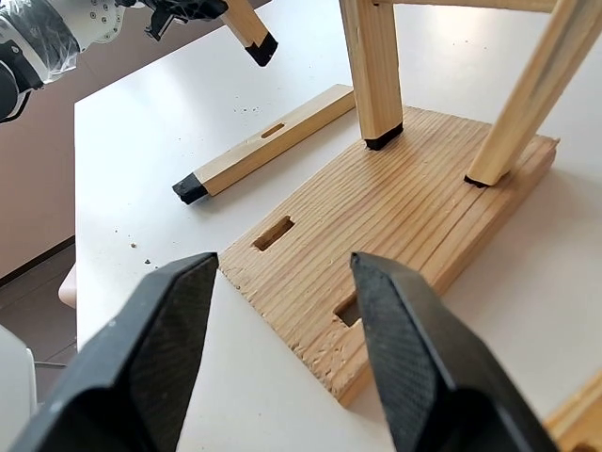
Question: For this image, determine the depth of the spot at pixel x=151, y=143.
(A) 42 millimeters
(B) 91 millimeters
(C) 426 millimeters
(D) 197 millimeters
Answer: C

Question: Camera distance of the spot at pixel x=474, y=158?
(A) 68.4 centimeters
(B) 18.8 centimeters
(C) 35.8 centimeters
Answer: B

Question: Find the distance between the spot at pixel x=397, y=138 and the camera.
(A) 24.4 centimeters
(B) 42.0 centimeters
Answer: A

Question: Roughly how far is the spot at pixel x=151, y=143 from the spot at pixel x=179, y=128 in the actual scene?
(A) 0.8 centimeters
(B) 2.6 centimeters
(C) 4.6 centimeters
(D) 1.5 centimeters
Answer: C

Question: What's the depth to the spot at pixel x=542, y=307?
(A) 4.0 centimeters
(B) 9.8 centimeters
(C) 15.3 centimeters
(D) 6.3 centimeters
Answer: C

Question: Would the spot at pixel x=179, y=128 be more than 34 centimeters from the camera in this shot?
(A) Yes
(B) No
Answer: A

